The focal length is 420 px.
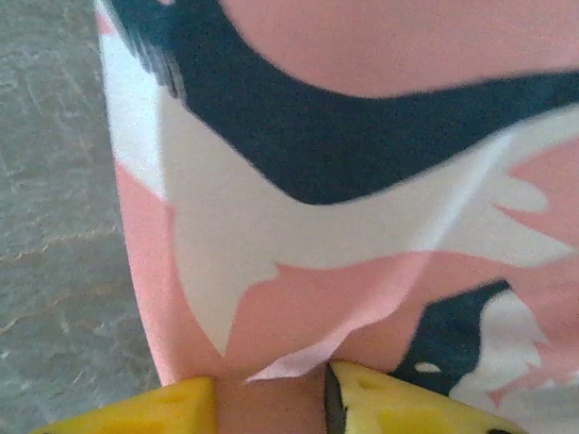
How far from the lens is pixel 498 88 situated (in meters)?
0.078

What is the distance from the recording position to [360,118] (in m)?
0.079

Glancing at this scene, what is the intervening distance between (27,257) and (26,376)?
2.9 cm

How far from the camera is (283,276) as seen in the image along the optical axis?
0.269 ft

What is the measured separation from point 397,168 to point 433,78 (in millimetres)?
17

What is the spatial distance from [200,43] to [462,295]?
6.9cm

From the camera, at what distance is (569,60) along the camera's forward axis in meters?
0.077

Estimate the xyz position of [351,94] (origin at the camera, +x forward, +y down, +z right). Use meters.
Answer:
(0.078, -0.022, 0.011)

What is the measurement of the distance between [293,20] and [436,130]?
0.033 m

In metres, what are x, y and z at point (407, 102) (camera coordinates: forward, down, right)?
(0.078, -0.021, 0.021)

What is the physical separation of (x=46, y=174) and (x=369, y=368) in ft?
0.261

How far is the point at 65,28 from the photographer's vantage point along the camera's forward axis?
80 millimetres

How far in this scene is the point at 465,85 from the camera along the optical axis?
0.078 metres

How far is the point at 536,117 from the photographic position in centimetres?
7.9

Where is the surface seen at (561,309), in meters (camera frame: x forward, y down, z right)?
(0.085, 0.018, 0.054)

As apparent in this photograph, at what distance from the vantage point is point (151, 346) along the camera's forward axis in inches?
3.40

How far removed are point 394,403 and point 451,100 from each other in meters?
0.055

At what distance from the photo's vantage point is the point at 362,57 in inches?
3.02
